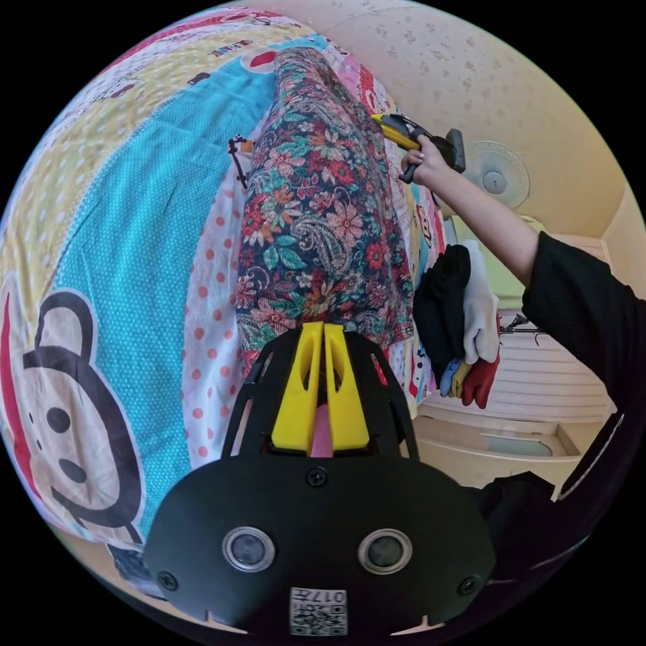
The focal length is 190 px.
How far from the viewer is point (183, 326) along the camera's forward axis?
97 millimetres

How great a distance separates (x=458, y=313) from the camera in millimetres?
375

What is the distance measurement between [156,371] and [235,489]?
0.09m

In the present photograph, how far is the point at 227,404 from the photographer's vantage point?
115 millimetres

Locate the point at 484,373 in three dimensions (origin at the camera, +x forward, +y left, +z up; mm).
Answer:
(405, -440, -123)

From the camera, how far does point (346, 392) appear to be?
0.258 feet

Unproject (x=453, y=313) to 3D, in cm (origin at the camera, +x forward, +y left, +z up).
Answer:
(37.1, -29.1, 3.6)

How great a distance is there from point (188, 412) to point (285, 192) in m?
0.16

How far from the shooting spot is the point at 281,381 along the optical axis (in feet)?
0.27

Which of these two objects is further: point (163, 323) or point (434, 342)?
point (434, 342)

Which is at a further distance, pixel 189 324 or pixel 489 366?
pixel 489 366

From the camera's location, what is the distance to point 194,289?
103mm

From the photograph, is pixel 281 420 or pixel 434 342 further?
pixel 434 342

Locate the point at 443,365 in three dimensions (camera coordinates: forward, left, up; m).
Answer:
(0.489, -0.349, -0.105)

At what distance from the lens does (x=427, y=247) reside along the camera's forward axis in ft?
1.73

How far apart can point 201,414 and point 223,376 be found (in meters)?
0.03

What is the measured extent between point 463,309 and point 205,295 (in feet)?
1.60

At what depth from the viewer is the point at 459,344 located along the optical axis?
39.5 centimetres

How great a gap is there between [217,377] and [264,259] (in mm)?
83

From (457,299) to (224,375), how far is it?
465 millimetres

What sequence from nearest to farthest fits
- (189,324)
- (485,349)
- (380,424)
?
(380,424)
(189,324)
(485,349)

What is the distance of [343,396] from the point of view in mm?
77

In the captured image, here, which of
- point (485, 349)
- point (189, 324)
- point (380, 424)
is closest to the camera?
point (380, 424)
